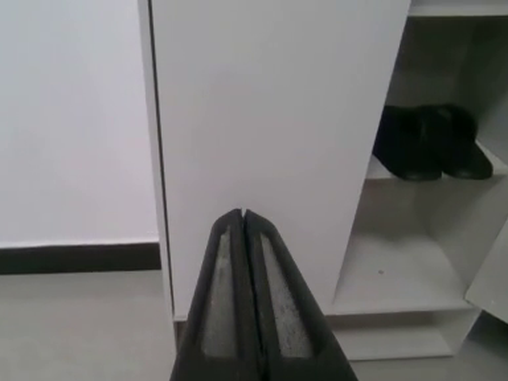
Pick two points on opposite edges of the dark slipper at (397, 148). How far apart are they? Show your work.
Physical size ~ 5.8 cm
Edge pixels: (377, 157), (420, 139)
Size in pixels = sqrt((420 - 377)**2 + (157 - 139)**2) = 47 px
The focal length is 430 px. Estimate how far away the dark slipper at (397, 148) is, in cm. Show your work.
Distance = focal length * physical size / size in pixels = 430 * 5.8 / 47 = 53.1 cm
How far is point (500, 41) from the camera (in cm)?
50.5
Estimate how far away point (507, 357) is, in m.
0.67
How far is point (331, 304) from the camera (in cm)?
57.3
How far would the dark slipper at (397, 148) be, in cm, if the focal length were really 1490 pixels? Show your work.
Distance = focal length * physical size / size in pixels = 1490 * 5.8 / 47 = 183.9 cm
